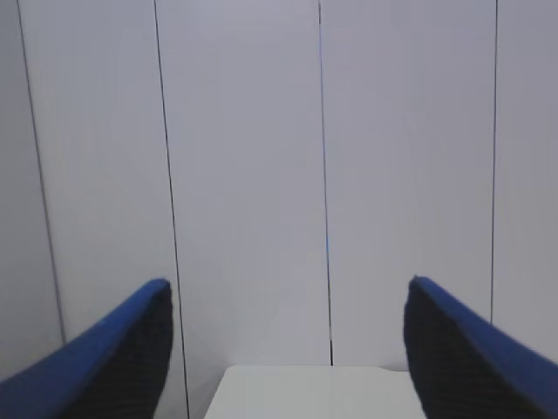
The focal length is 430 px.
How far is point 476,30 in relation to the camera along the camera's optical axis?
97.3 centimetres

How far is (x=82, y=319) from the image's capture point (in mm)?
1187

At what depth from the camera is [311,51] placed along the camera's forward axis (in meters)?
1.010

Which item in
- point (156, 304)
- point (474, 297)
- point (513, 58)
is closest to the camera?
point (156, 304)

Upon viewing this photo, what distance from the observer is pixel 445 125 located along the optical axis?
101.4cm

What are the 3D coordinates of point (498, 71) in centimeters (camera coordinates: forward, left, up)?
(98.6, -49.8, 28.4)

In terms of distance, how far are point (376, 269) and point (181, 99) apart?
2.116 feet

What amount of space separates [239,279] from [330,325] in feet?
0.871

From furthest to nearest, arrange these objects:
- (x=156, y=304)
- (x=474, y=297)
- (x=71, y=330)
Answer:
(x=71, y=330) → (x=474, y=297) → (x=156, y=304)

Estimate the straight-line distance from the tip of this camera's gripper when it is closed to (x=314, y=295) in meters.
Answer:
1.025

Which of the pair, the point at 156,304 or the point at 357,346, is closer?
the point at 156,304

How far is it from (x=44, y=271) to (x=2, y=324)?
171 millimetres

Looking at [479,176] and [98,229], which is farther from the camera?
[98,229]

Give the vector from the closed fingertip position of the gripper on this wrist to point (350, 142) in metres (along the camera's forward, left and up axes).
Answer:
(0.919, -0.171, 0.160)

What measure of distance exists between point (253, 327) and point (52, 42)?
2.900ft

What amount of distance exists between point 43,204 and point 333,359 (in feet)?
2.834

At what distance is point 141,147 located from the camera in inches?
43.03

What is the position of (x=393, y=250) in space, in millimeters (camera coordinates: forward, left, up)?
(1075, -285, -136)

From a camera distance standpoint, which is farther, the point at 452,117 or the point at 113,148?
the point at 113,148

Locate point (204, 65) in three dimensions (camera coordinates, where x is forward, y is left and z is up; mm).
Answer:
(1042, 182, 314)

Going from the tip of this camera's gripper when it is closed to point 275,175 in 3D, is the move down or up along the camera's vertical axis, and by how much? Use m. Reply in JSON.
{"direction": "up", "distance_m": 0.084}

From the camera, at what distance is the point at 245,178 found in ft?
3.541

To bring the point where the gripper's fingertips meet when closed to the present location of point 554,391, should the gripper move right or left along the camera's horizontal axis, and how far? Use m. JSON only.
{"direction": "right", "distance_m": 0.041}

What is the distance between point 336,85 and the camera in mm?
1019

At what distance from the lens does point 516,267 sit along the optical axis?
1054 mm

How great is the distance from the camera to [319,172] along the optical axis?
1.059 metres

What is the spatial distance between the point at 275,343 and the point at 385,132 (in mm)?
620
